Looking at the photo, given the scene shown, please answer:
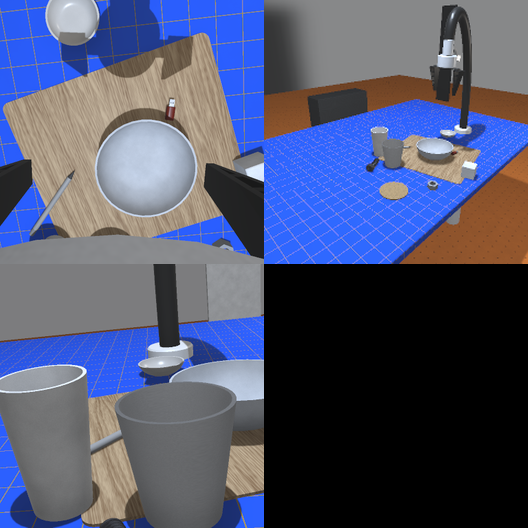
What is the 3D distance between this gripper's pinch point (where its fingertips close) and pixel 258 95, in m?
0.346

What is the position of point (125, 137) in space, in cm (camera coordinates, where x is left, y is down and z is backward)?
(1.0, 0.9, -37.9)

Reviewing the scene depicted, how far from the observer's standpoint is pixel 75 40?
0.354 meters

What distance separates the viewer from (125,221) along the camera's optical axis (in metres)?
0.420

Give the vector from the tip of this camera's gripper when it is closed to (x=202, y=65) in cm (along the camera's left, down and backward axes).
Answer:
(-12.1, -13.0, -24.2)

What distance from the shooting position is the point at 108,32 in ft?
1.190

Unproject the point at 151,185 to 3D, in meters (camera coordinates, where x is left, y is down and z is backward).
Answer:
(-0.034, 0.093, -0.400)

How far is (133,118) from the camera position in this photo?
1.266 ft

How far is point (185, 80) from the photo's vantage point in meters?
0.376

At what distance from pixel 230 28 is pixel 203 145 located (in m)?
0.191

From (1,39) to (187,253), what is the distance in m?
0.432

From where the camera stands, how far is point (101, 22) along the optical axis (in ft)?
1.181

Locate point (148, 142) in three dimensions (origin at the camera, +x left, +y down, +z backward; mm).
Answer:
(-28, 18, -389)

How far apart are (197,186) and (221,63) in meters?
0.211

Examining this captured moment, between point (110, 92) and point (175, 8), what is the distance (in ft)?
0.536

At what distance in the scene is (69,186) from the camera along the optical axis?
1.328ft

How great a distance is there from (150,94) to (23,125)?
0.219 m

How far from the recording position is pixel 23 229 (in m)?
0.421

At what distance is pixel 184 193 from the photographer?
0.363 metres

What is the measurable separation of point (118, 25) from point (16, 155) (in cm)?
27.6
